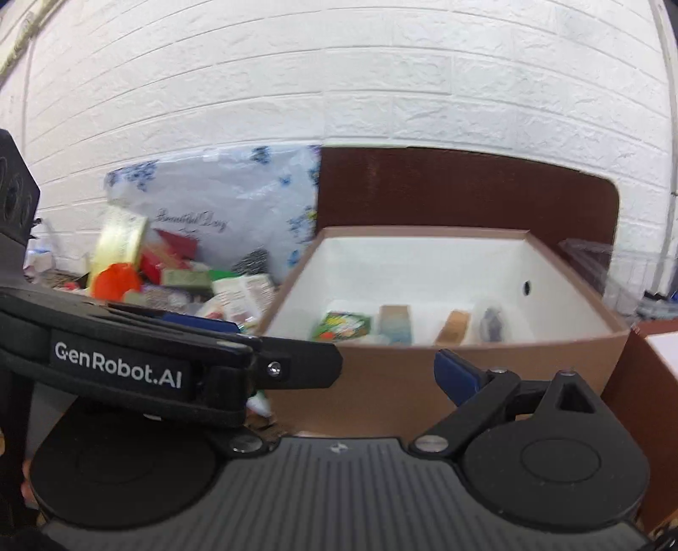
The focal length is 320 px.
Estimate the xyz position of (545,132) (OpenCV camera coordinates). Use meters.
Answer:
(0.314, -0.226, 0.374)

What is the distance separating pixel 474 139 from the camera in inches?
15.94

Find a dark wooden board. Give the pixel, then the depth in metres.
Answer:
(466,191), 0.400 metres

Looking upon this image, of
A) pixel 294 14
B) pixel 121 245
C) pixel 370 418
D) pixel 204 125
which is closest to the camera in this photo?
pixel 370 418

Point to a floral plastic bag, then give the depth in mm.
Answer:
[220,212], 487 mm

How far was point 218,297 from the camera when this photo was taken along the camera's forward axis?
344 mm

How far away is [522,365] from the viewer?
0.611 ft

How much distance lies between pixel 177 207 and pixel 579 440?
59.7 centimetres

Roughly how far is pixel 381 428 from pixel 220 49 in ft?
1.936

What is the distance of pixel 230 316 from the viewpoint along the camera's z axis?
0.325m

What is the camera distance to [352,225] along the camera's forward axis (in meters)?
0.450

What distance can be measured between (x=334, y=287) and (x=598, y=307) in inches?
13.90

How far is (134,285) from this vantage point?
0.296 metres

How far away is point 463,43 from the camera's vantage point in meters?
0.349

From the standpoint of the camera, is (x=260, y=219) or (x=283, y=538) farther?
(x=260, y=219)

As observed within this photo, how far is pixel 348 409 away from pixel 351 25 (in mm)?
505

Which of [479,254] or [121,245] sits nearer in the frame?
[121,245]

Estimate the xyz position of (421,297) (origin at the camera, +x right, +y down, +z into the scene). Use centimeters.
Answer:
(11.8, 2.8, 45.8)

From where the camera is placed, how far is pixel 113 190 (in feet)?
1.665

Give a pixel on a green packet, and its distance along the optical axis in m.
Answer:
(343, 324), 0.386 m
